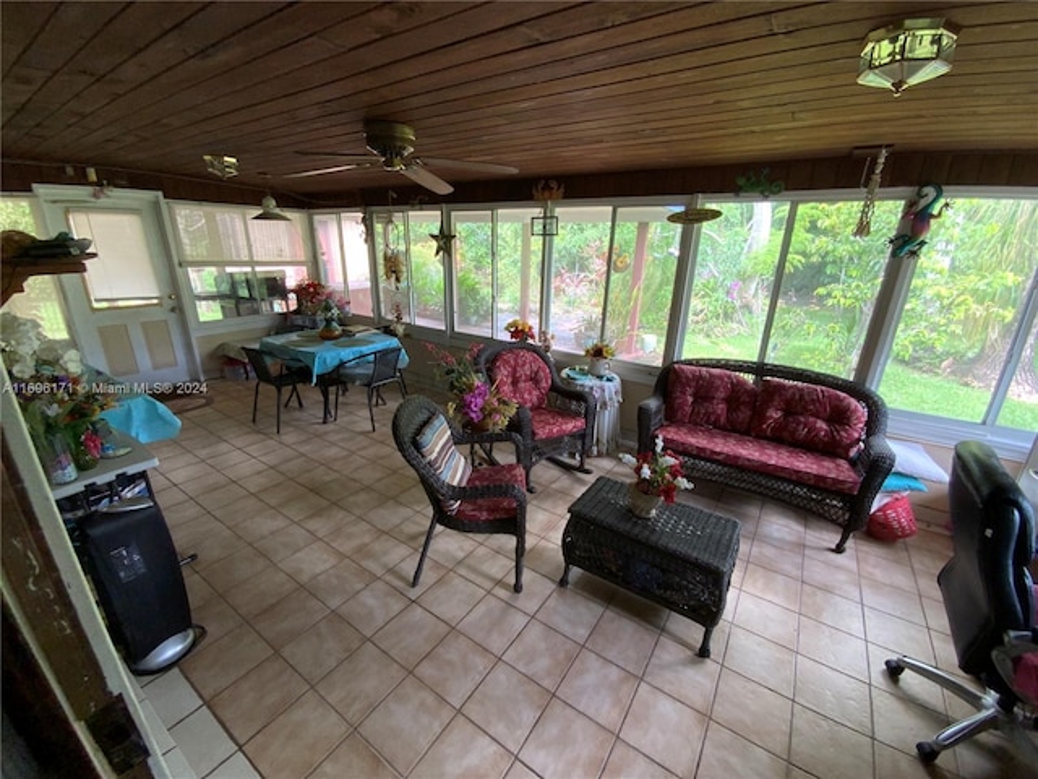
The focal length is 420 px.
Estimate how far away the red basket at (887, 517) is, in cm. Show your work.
Edge pixels: (866, 526), (917, 526)
True span ≈ 31.7 cm
Apparent span = 917 - 866 = 51 px
Distance = focal length * true span / apparent span = 420 * 31.7 / 51 = 261.1 cm
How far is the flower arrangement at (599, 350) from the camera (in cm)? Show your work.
Edge pixels: (584, 351), (615, 351)
True span ≈ 25.2 cm
Apparent span = 615 - 584 = 31 px
Distance = focal length * true span / apparent span = 420 * 25.2 / 31 = 341.4 cm
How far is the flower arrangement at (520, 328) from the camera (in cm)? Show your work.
Edge pixels: (504, 330), (534, 330)
True span ≈ 26.9 cm
Apparent span = 534 - 504 = 30 px
Distance = focal length * true span / apparent span = 420 * 26.9 / 30 = 376.6 cm
